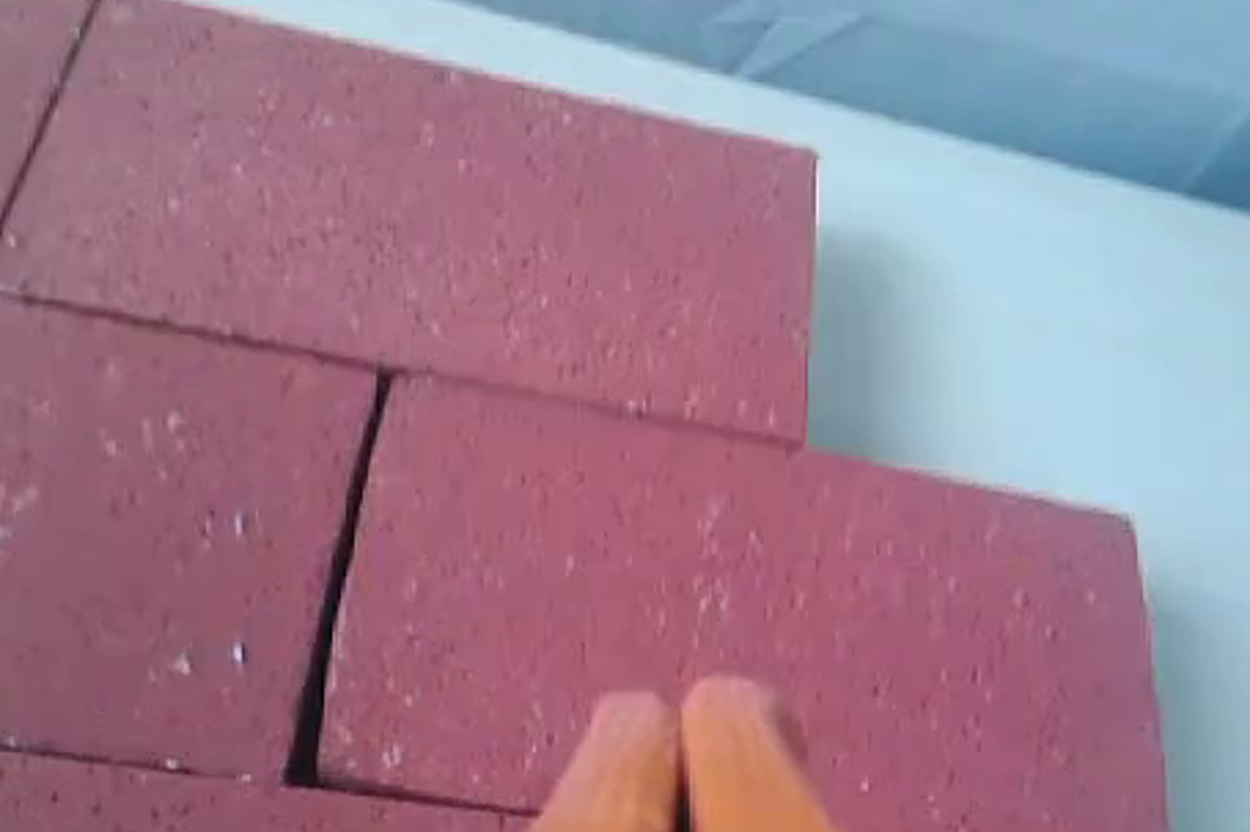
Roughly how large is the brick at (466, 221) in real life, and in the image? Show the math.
Actual size ≈ 23.4 cm
Endpoints: (44, 138), (809, 289)
Size in the image = sqrt((809 - 44)^2 + (289 - 138)^2) = 780 px
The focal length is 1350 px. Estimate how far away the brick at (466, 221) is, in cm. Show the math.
Distance from the camera = focal length * actual size / size in the image = 1350 * 23.4 / 780 = 40.5 cm
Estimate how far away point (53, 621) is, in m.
0.338
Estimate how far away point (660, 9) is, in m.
0.537
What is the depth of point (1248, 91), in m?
0.533
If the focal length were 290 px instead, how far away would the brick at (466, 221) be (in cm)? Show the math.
Distance from the camera = focal length * actual size / size in the image = 290 * 23.4 / 780 = 8.7 cm
